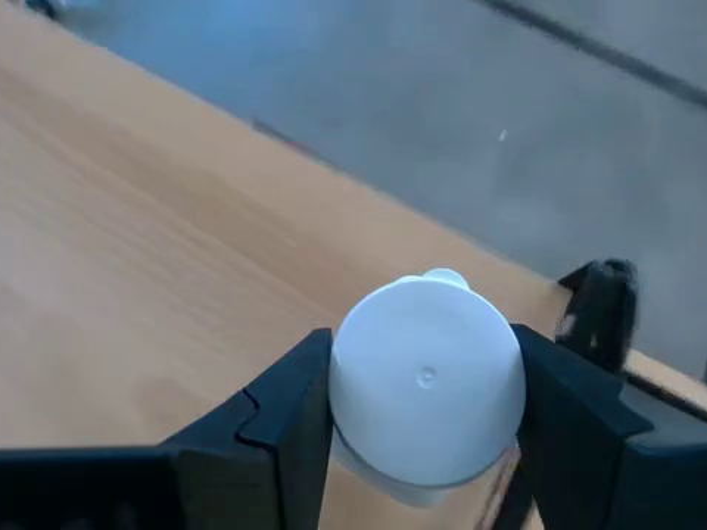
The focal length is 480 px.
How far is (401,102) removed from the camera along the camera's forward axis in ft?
4.729

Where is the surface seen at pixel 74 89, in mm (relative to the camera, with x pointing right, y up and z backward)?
(-132, 83, -231)

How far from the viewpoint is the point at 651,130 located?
1476 millimetres

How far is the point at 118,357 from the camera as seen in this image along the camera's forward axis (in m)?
0.194

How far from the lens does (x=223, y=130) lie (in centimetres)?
22.9

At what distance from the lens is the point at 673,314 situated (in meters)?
1.284

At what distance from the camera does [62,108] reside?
227 mm

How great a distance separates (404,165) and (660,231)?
2.565 feet

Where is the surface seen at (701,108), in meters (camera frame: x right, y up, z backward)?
(1.156, 0.521, -1.522)

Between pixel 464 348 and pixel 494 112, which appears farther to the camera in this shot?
pixel 494 112

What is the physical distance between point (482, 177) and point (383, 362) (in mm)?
1365

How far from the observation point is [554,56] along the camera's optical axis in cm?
153.9

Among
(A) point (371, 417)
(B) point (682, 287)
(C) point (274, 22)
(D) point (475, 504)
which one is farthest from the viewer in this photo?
(C) point (274, 22)

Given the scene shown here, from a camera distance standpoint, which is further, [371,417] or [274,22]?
[274,22]

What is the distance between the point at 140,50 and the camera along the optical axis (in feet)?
4.729

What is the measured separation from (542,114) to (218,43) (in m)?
1.019

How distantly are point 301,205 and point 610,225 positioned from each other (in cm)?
137.7

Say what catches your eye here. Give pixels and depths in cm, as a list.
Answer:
- shelf plank [117, 252]: 20.7 cm
- white medicine bottle [427, 379]: 9.0 cm
